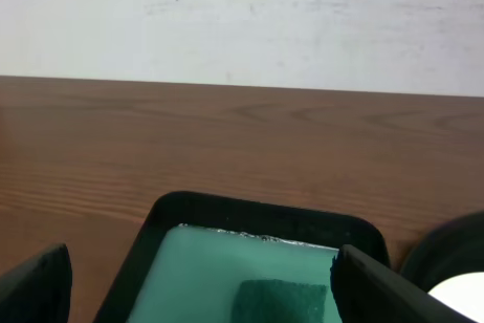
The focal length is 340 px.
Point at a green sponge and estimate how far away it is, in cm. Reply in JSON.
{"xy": [278, 304], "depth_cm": 22.9}
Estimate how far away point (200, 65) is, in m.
0.602
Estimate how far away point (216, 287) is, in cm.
26.6
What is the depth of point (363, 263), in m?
0.080
